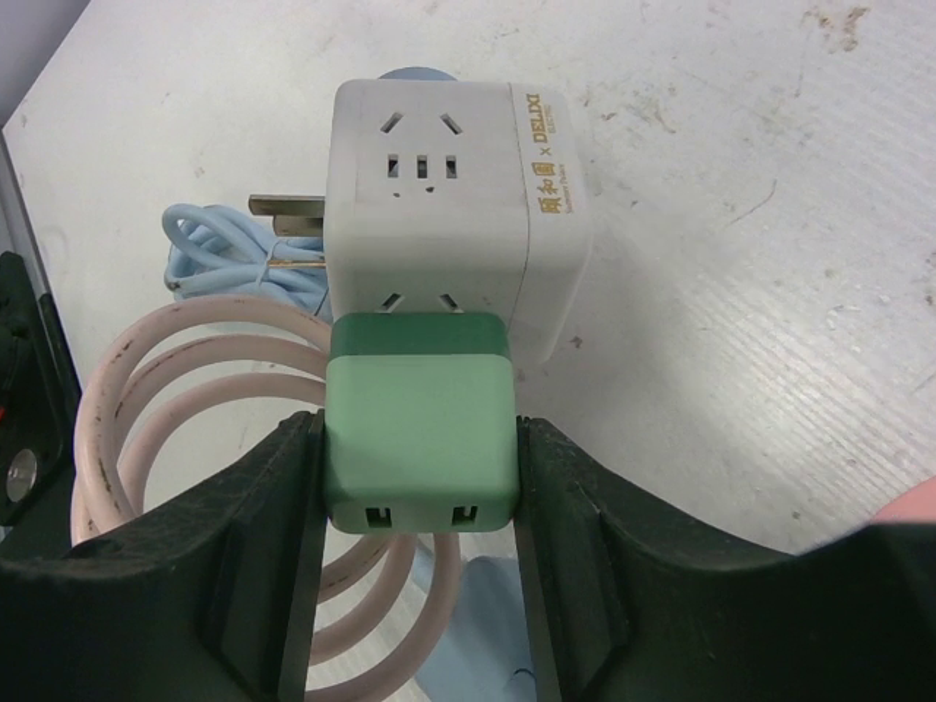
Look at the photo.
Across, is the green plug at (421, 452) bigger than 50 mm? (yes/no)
No.

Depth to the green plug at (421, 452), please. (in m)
The green plug at (421, 452) has a depth from the camera of 0.127 m.

